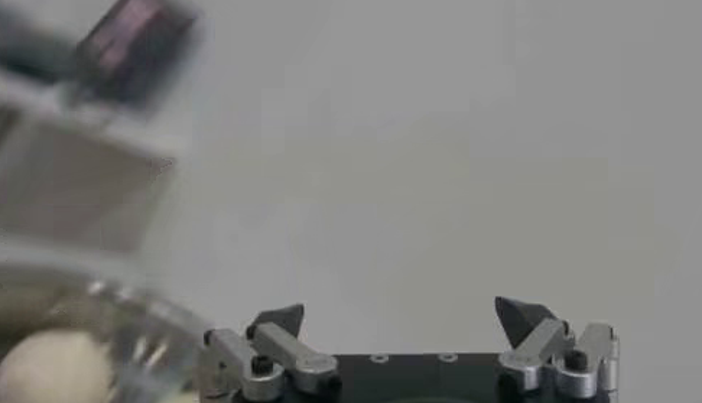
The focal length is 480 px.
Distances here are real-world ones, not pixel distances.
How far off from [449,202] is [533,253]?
0.129 meters

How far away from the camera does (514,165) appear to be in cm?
57.9

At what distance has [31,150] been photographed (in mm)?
1308

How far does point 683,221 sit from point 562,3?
1.043ft

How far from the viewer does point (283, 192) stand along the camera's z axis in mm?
784

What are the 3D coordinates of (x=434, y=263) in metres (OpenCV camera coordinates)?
(0.108, 0.080, 0.609)

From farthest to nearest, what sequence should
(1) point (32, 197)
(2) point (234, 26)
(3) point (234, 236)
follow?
(1) point (32, 197) > (2) point (234, 26) > (3) point (234, 236)

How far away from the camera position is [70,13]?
1447mm

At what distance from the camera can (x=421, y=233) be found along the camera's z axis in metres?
0.631

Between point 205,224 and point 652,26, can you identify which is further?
point 205,224

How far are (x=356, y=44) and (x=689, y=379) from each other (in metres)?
0.643

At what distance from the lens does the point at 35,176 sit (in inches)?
49.55

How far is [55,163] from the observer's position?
4.001ft

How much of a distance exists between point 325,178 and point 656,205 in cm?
45.0

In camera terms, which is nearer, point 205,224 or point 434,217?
point 434,217

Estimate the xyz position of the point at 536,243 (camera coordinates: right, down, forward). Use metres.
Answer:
(0.215, 0.048, 0.537)

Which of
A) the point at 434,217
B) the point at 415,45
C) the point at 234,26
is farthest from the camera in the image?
the point at 234,26

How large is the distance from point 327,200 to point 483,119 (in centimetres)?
26.1

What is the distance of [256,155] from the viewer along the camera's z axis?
847 millimetres

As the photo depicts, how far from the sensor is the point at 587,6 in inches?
22.81

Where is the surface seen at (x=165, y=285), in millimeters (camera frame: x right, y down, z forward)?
(-332, 150, 874)

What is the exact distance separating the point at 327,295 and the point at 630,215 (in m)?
0.402

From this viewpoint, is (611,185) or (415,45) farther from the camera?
(415,45)
